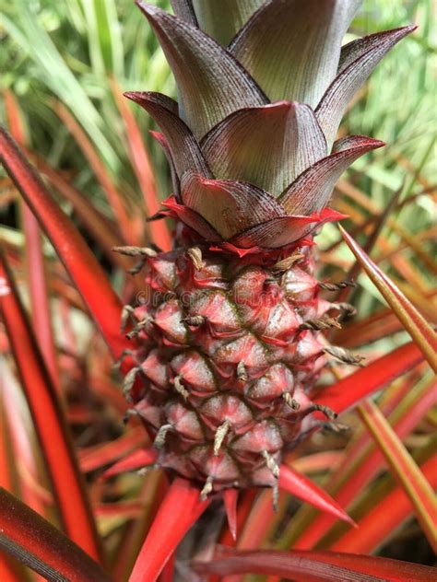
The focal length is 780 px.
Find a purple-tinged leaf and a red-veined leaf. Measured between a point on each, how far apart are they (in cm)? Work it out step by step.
Purple-tinged leaf: at (202, 73), depth ~ 25.9 cm
Red-veined leaf: at (314, 565), depth ~ 27.4 cm
Offset across the image ~ 17.4 cm
Depth offset = 27.4 - 25.9 = 1.5 cm
Straight-line distance = sqrt(offset across the image**2 + depth offset**2) = sqrt(17.4**2 + 1.5**2) = 17.5 cm
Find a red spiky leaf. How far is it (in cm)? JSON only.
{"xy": [310, 493], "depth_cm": 31.5}
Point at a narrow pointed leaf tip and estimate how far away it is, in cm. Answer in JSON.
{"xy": [354, 75], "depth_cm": 27.2}
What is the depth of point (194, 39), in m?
0.251
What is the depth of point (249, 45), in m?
0.257
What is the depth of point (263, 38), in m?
0.253
